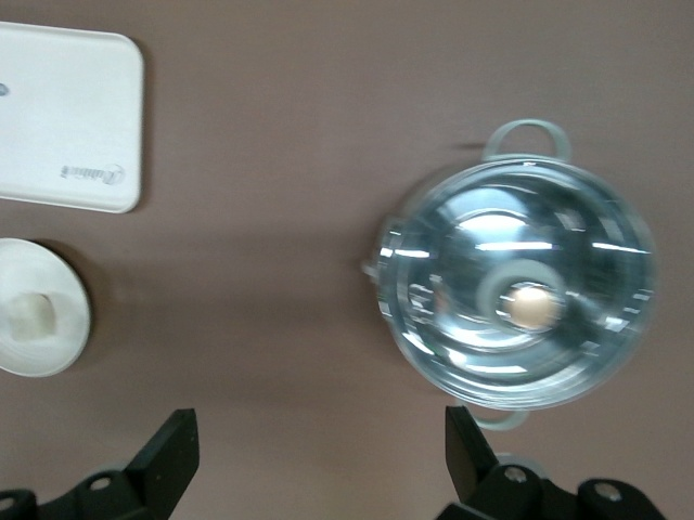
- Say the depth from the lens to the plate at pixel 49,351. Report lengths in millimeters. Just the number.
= 598
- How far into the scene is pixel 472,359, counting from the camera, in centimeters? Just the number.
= 45.0
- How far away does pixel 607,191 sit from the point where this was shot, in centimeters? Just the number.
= 38.0
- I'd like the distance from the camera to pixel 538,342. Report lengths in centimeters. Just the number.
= 46.0
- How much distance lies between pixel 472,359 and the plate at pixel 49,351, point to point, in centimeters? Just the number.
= 58.3
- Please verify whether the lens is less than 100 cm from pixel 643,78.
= Yes.
